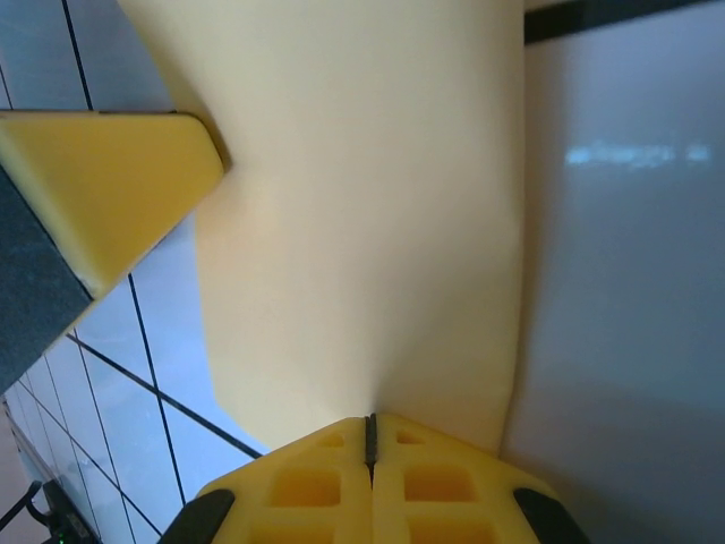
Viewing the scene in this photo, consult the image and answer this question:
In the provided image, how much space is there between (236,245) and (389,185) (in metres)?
0.05

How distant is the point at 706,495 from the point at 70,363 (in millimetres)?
312

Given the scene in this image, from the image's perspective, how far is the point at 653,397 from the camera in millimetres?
58

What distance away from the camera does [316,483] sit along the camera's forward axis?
0.07 metres

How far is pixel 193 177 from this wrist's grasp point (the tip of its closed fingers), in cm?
6.8

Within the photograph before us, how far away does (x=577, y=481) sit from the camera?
68 mm

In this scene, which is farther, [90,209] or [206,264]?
[206,264]

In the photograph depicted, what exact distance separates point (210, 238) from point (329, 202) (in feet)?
0.17

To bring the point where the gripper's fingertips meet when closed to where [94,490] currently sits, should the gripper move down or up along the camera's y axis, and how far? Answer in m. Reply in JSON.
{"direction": "down", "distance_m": 0.125}

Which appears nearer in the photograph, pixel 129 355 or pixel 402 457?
pixel 402 457

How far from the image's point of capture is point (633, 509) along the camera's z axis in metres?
0.06

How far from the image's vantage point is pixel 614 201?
0.06m

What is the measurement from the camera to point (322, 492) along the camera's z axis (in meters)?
0.07

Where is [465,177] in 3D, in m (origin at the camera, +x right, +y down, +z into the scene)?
(0.015, -0.014, 0.065)

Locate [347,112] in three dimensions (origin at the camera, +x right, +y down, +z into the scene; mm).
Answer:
(-2, -27, 75)

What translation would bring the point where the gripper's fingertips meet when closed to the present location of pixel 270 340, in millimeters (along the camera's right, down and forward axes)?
(-25, -18, 21)

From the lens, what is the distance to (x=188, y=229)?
129mm

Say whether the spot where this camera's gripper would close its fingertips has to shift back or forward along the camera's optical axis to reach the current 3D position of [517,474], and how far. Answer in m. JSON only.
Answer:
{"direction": "back", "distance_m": 0.027}

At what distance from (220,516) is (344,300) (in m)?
0.04

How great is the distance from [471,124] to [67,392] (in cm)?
34.1

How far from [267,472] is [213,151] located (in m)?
0.07

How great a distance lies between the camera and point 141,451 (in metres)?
0.22

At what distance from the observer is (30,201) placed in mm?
73

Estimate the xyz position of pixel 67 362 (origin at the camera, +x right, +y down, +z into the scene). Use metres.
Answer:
(-0.186, 0.054, 0.279)

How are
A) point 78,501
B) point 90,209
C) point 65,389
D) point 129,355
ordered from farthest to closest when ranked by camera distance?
point 78,501 → point 65,389 → point 129,355 → point 90,209

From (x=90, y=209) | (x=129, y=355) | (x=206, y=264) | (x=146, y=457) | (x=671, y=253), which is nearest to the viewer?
(x=671, y=253)

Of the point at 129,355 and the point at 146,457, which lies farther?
the point at 146,457
